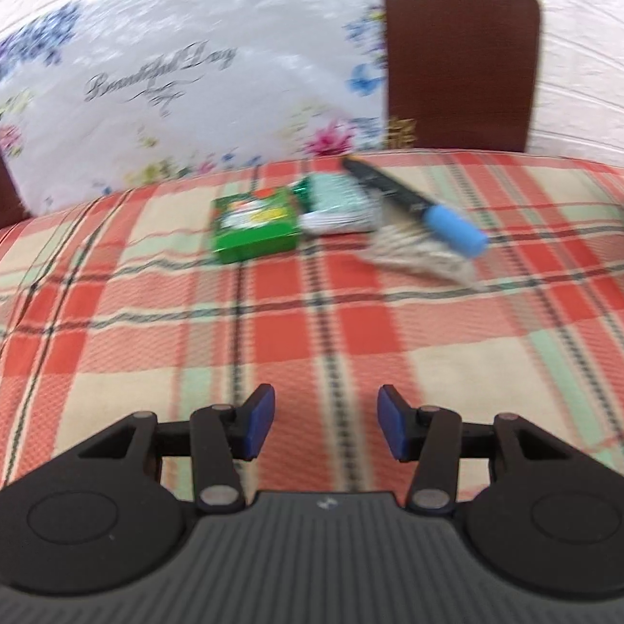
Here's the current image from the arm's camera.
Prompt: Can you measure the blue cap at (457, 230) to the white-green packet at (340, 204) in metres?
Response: About 0.080 m.

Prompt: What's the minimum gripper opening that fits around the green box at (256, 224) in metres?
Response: roughly 0.059 m

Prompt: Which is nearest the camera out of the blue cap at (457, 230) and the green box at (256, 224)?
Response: The blue cap, by the look of it.

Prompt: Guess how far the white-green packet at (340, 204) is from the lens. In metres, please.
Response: Roughly 0.234 m.

